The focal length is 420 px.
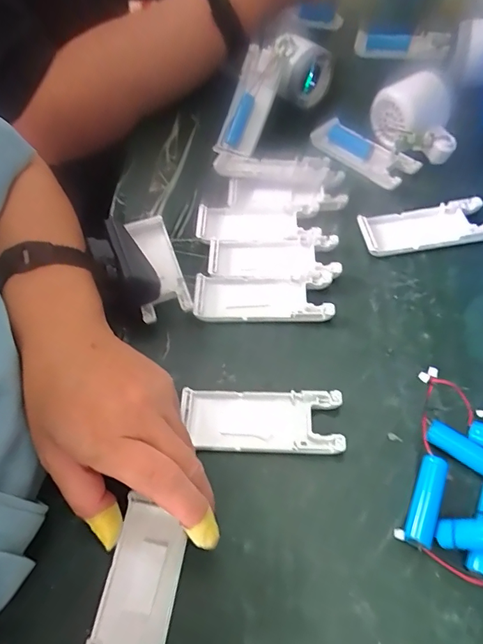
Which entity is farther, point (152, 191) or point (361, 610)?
point (152, 191)

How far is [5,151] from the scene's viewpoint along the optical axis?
308 millimetres

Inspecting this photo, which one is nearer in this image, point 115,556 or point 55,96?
point 115,556

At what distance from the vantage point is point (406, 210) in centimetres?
36.2

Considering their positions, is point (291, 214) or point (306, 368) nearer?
point (306, 368)

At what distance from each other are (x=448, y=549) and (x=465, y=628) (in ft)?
0.12

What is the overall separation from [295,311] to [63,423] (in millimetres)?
179

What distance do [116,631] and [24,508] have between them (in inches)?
3.25

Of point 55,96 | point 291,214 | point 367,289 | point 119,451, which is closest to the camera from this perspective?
point 119,451

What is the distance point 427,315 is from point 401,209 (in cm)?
9.9

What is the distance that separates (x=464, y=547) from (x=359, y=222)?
0.805ft

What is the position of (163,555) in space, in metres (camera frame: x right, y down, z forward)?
(-0.045, 0.136, 0.248)

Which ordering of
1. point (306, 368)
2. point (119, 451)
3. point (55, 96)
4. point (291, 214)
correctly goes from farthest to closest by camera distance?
point (55, 96) → point (291, 214) → point (306, 368) → point (119, 451)

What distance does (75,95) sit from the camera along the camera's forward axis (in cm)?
43.1

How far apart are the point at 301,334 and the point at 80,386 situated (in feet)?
0.53

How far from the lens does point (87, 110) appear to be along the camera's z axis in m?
0.44

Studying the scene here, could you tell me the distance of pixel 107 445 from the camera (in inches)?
8.26

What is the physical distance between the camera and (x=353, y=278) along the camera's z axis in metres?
0.34

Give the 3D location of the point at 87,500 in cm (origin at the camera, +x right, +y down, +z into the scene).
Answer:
(-8.6, 10.0, 23.8)

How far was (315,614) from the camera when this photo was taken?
0.749 ft

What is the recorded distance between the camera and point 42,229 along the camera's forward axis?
13.10 inches

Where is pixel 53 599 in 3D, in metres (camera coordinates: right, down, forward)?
(-0.108, 0.160, 0.245)

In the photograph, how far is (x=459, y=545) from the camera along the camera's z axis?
0.23 m
